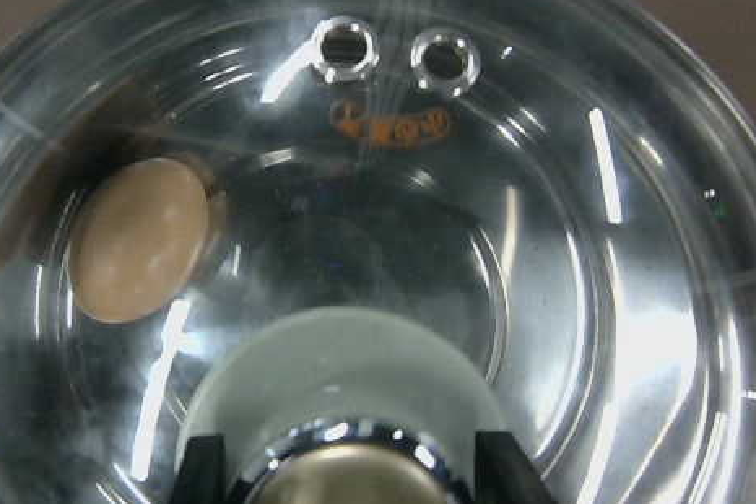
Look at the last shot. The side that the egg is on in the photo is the left.
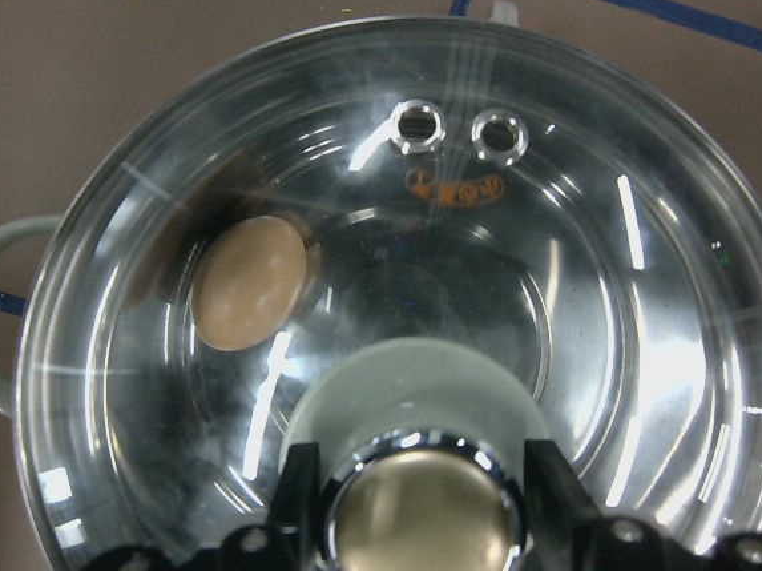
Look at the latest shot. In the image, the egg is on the left.
